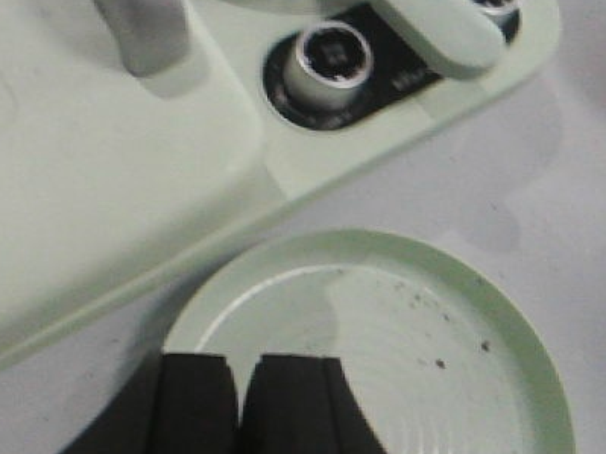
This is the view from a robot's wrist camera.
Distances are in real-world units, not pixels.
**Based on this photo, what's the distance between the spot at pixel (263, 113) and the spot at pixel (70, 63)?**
About 9.3 centimeters

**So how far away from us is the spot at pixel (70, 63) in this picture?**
About 24.1 centimeters

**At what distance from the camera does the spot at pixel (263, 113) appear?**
About 31.1 centimeters

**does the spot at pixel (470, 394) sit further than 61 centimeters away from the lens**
No

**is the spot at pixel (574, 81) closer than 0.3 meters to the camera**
No

